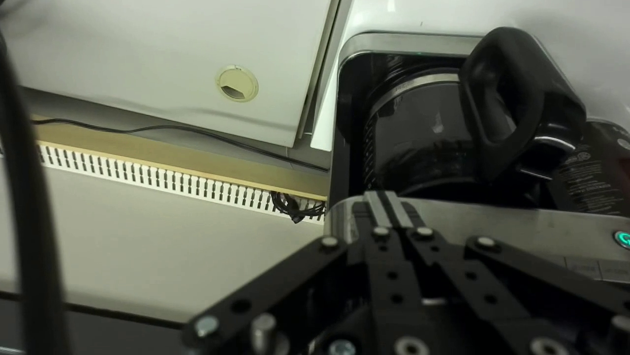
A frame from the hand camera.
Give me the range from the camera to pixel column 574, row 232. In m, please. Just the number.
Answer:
0.204
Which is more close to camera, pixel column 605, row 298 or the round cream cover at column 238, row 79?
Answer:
pixel column 605, row 298
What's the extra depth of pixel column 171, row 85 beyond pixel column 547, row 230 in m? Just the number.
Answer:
0.435
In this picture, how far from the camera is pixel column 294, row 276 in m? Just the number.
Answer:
0.104
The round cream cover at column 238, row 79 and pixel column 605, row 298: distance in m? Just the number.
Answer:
0.596
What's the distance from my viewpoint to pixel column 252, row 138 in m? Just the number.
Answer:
0.714
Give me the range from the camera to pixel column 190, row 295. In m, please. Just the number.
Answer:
0.528
